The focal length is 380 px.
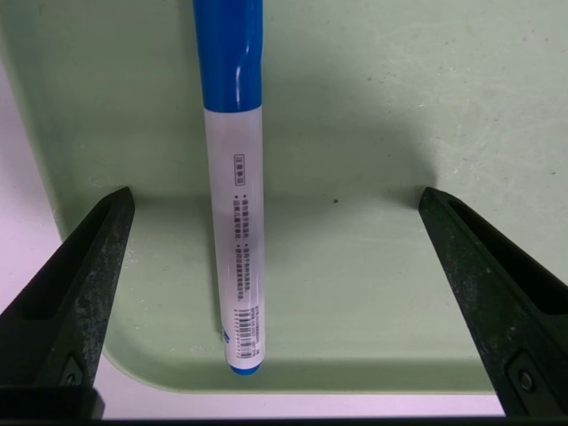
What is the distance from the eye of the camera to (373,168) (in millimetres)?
121

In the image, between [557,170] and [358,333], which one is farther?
[358,333]

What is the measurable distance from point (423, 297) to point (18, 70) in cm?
15.5

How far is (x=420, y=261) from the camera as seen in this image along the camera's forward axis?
141 mm

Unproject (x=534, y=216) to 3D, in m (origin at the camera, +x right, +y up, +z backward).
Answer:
(0.082, -0.001, -0.134)

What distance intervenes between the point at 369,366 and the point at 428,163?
0.313 feet

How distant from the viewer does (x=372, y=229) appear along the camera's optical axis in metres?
0.133

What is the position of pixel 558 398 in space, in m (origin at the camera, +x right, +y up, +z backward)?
(0.048, -0.033, -0.072)

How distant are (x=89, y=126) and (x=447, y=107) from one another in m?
0.104

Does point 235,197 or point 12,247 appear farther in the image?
point 12,247

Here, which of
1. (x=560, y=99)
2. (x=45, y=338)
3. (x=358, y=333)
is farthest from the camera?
(x=358, y=333)

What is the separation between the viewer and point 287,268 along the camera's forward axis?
0.459 feet

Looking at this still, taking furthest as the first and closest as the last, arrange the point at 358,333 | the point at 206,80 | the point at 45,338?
the point at 358,333 → the point at 206,80 → the point at 45,338

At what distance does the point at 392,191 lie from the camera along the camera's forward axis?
126mm

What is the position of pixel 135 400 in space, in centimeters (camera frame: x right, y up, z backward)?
(-7.4, -9.4, -18.3)

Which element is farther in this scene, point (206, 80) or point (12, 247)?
point (12, 247)

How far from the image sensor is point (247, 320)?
13.1 cm

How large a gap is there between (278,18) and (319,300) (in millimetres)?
99

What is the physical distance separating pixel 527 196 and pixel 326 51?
8.1cm

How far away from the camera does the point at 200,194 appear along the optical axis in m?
0.122

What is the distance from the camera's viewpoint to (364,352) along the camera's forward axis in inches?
6.56

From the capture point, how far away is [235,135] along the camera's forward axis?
0.096 metres

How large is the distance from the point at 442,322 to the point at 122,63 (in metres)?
0.149
